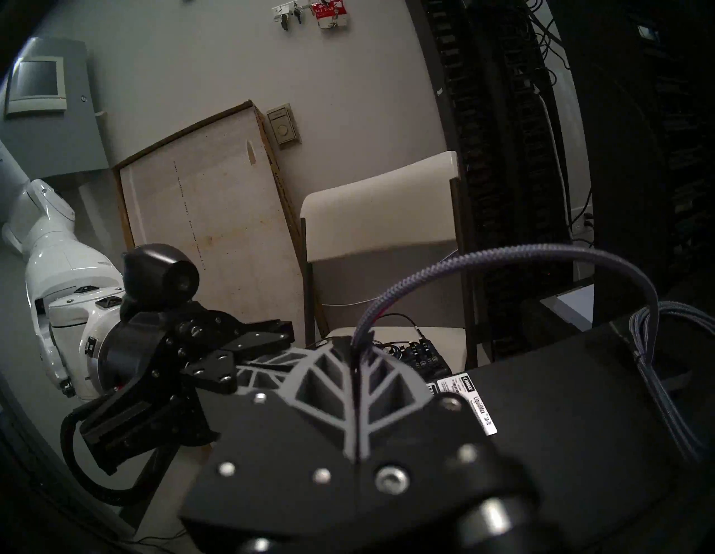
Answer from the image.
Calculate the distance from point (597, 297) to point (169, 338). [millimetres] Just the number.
559
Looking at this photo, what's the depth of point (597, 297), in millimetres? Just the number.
389
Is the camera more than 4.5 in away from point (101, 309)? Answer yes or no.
yes
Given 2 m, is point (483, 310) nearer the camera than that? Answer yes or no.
yes
